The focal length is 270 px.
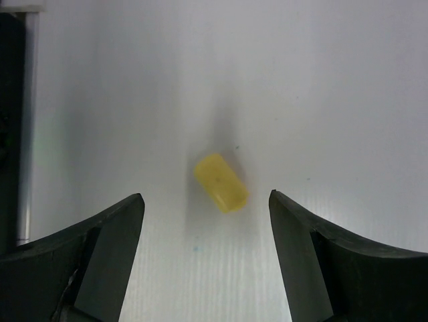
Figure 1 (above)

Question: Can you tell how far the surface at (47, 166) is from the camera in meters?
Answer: 0.21 m

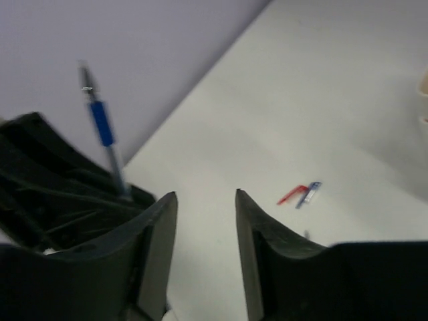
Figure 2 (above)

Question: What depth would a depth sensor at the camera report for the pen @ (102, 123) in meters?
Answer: 0.16 m

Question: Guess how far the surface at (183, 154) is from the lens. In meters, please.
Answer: 0.57 m

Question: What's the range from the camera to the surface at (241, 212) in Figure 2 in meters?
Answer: 0.11 m

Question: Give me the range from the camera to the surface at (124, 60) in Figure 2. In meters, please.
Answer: 0.55 m

